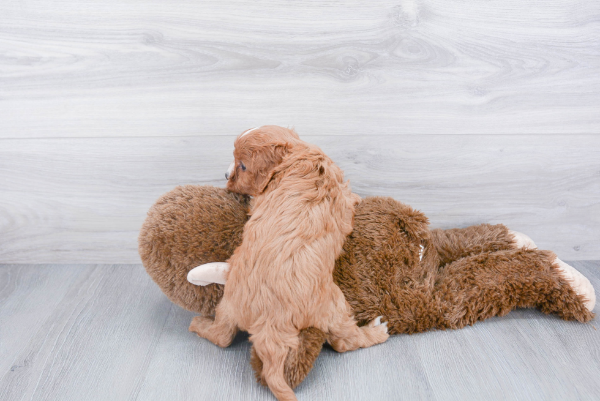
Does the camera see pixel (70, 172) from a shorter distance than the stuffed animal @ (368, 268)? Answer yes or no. no
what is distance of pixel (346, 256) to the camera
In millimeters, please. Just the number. 664
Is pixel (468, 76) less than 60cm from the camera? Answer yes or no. no
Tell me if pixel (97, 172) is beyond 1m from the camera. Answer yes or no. no
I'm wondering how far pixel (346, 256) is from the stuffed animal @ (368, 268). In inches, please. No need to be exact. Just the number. 1
